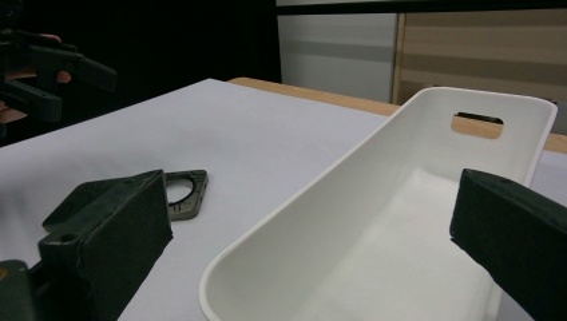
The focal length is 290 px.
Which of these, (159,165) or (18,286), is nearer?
(18,286)

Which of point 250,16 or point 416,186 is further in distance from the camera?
point 250,16

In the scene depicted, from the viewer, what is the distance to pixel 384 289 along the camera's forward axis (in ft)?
0.670

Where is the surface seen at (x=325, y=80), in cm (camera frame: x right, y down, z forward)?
(26.2, -48.6, 178.4)

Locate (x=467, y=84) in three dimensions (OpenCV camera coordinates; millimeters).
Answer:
(833, -340, 1304)

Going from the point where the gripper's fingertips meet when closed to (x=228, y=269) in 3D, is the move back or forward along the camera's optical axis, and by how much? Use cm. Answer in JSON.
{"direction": "forward", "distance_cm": 2.0}

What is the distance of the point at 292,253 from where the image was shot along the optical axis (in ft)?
0.563

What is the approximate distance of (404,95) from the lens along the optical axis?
61.86 inches

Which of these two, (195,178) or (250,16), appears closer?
(195,178)

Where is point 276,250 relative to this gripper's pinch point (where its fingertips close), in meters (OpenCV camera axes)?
(-0.013, 0.043, 0.046)

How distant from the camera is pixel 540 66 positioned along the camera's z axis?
1103mm

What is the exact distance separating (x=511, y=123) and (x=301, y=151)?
22.2 cm

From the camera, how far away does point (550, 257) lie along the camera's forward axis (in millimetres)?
60

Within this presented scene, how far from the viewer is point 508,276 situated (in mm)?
70

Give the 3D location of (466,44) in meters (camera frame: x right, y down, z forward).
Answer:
(0.786, -0.496, 1.238)

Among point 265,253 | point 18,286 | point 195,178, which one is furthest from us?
point 195,178

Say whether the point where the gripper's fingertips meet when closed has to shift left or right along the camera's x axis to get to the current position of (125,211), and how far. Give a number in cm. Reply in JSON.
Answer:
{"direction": "left", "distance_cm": 4.7}

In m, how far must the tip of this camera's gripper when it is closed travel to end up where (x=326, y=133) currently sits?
0.320

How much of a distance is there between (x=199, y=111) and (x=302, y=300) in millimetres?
443

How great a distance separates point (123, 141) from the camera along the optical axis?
0.476 m

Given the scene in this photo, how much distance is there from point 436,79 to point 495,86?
24.1 centimetres

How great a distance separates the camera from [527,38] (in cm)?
109.5

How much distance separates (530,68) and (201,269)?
1.436 m

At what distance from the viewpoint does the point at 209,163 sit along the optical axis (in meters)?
0.385

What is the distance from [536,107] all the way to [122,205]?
0.939 feet

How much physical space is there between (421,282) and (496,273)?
152mm

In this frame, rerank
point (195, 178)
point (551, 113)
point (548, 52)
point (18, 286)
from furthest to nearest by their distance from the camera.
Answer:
1. point (548, 52)
2. point (195, 178)
3. point (551, 113)
4. point (18, 286)
